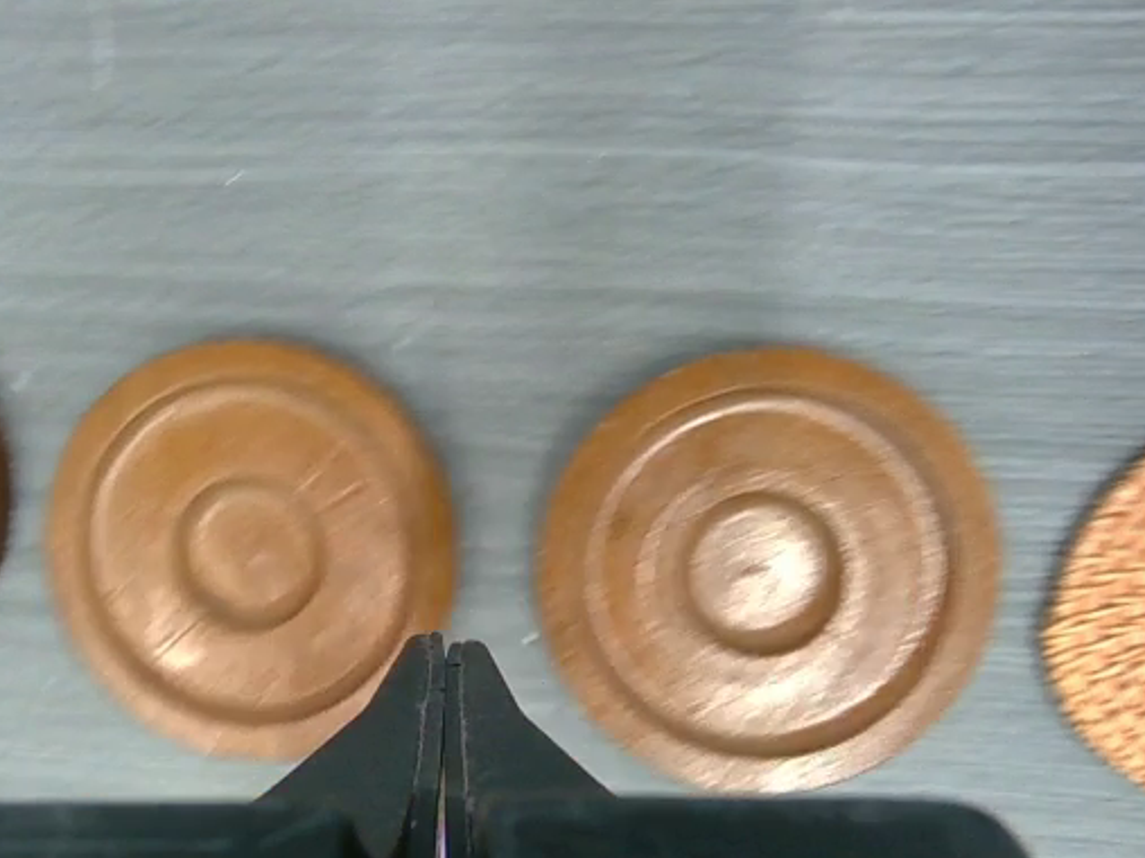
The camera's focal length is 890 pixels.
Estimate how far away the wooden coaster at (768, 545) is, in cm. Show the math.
Physical size ≈ 10.8 cm
Opposite edges: (540, 597), (997, 543)
Size in the image = √((997 - 540)² + (597 - 543)²) = 460 px
Distance = focal length · physical size / size in the image = 890 · 10.8 / 460 = 20.9 cm
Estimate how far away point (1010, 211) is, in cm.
20.5
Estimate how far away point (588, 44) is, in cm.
21.0
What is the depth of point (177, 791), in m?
0.250
